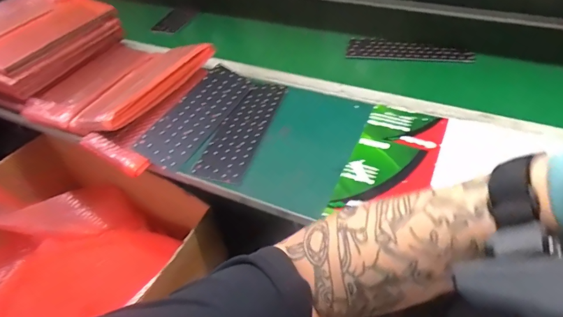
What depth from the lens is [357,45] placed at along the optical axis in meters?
0.940

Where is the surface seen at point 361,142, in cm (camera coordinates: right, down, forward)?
(14.2, -2.9, 69.0)

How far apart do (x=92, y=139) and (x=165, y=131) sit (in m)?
0.130

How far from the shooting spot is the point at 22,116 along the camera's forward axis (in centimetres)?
82.8

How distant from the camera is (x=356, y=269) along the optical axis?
0.981 ft

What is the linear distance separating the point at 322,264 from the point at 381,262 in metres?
0.050

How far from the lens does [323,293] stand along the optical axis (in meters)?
0.317

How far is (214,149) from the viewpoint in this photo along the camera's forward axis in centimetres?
71.2

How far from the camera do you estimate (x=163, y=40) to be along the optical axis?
3.734 ft

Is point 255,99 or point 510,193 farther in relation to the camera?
point 255,99

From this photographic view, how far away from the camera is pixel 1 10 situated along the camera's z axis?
3.087ft

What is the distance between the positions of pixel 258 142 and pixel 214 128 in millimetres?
100

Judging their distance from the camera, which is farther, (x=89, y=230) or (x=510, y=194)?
(x=89, y=230)

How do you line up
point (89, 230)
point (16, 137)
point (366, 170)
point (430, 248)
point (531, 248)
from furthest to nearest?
point (16, 137) → point (89, 230) → point (366, 170) → point (430, 248) → point (531, 248)

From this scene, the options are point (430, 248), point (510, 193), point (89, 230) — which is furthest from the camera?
point (89, 230)

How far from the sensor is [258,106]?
792mm

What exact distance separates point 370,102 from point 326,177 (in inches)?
6.93

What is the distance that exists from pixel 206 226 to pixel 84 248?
0.361 meters

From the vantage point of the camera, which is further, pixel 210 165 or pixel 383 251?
pixel 210 165

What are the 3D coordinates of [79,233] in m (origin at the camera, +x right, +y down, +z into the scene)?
(-0.521, 0.193, 1.005)

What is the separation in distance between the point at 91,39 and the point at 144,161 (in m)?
0.432

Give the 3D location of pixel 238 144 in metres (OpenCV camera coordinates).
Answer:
(-0.079, -0.025, 0.715)

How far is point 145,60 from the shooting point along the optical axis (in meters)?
0.923
